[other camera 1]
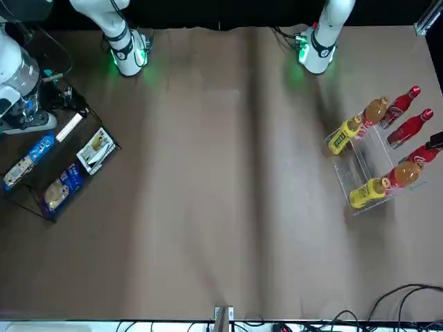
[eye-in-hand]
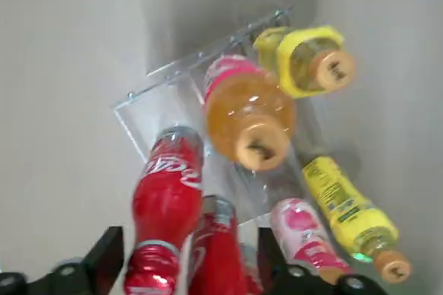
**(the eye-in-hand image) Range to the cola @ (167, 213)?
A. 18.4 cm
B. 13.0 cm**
A. 18.4 cm

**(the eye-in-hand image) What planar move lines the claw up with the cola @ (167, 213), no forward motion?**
Left: 1.7 cm / up: 0.2 cm

